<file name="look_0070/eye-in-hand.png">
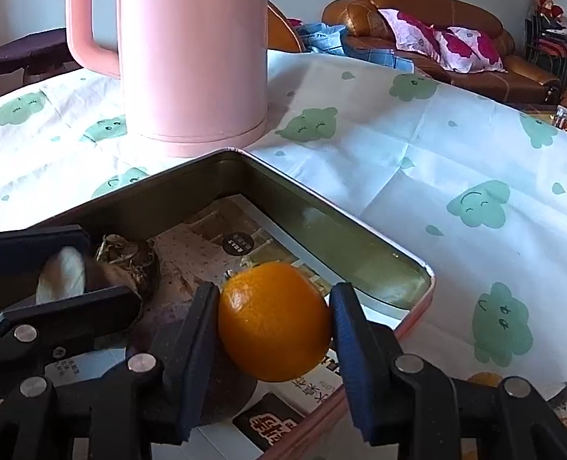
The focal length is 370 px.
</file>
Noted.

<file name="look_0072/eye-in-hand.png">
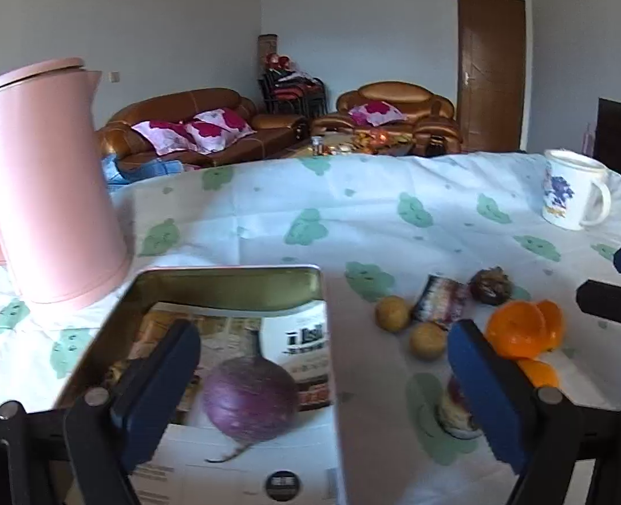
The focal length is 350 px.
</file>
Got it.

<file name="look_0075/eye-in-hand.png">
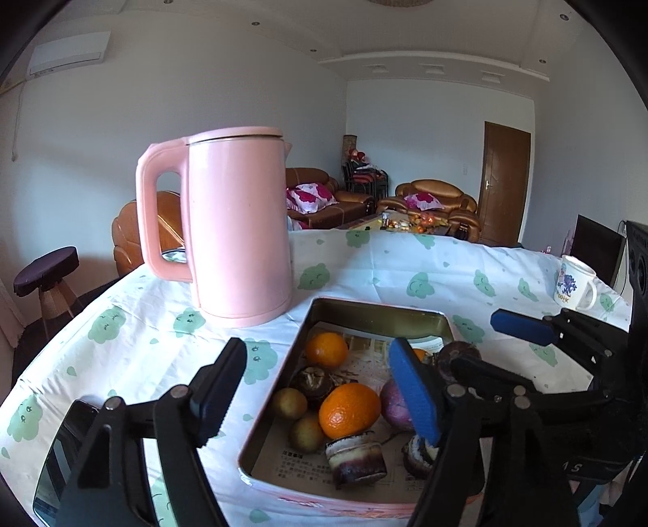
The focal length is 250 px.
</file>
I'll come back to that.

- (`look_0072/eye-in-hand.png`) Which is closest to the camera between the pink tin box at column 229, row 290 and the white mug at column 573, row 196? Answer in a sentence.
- The closer one is the pink tin box.
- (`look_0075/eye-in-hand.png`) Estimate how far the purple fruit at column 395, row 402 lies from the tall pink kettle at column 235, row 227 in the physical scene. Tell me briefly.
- ~22.2 cm
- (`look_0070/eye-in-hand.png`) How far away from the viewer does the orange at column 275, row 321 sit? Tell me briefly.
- Approximately 10.6 cm.
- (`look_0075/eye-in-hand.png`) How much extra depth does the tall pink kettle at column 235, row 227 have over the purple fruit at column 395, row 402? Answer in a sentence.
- My estimate is 9.3 cm.
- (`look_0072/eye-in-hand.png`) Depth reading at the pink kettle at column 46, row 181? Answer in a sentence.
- I'd say 23.5 cm.
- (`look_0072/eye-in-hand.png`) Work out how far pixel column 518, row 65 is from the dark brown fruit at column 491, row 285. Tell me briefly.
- ~444.0 cm
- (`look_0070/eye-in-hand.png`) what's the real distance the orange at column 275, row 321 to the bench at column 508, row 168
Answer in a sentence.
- It's about 28.2 cm.
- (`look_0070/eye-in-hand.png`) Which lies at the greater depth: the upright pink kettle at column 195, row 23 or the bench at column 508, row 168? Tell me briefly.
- Farther: the bench
